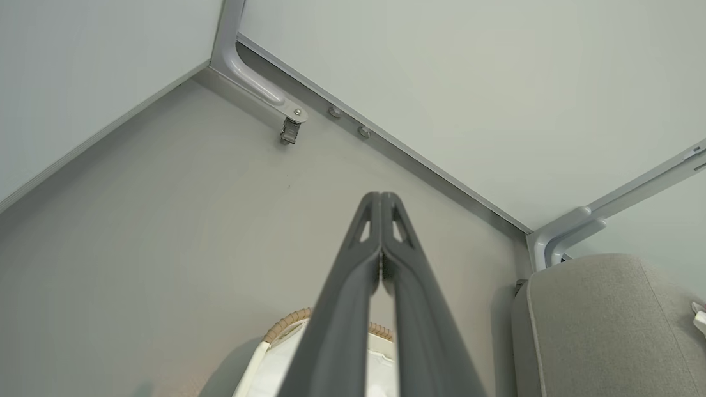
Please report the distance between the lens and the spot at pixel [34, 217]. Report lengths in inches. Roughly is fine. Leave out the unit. 16
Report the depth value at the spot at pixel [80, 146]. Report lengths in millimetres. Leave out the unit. 403
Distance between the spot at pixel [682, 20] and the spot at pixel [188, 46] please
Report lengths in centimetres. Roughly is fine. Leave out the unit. 82
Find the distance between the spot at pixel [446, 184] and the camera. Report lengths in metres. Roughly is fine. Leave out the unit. 0.91
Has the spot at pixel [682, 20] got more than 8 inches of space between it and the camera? Yep
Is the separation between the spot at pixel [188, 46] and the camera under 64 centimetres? Yep
